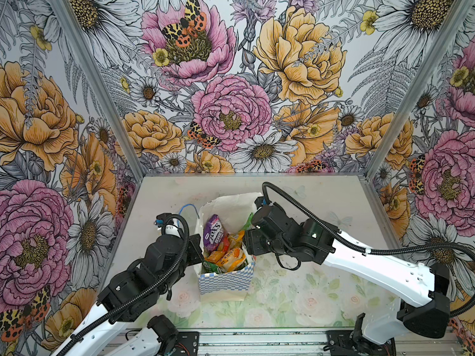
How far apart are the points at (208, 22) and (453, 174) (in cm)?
93.2
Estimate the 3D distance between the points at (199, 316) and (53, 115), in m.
0.762
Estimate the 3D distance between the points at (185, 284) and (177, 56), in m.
0.812
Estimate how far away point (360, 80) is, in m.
0.916
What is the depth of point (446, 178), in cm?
80.9
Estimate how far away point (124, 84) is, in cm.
90.7
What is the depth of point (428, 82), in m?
0.879
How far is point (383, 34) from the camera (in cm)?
80.2
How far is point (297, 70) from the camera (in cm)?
88.8
